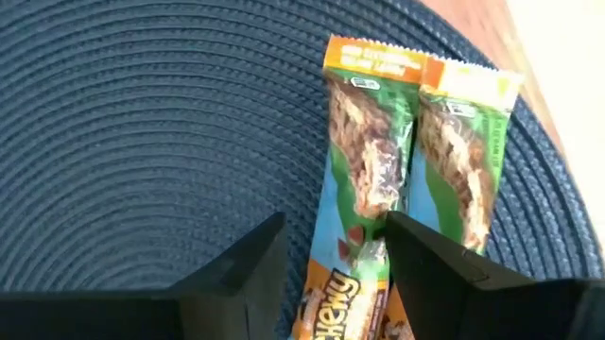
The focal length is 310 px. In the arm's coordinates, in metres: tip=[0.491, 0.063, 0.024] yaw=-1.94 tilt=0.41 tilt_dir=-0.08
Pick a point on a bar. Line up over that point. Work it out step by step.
Bar: at (364, 190)
Where the gripper would land: (337, 221)
Offset right in the picture: about 0.009 m
Offset up in the picture: about 0.012 m
Picture right, in the arm's axes = (cos(yaw), sin(yaw)) = (cos(-1.94), sin(-1.94)) = (-0.361, -0.933)
Picture up, in the arm's axes = (-sin(yaw), cos(yaw)) = (0.933, -0.361)
Move = offset right * picture right + offset up * picture up = 0.009 * (-0.361, -0.933) + 0.012 * (0.933, -0.361) = (0.008, -0.013) m
Target = tip + move = (0.491, 0.063) + (0.008, -0.013) = (0.499, 0.050) m
Distance to move = sqrt(0.008^2 + (-0.013)^2) = 0.015 m
Lined up already (within 0.02 m)? 0.015 < 0.02, so yes
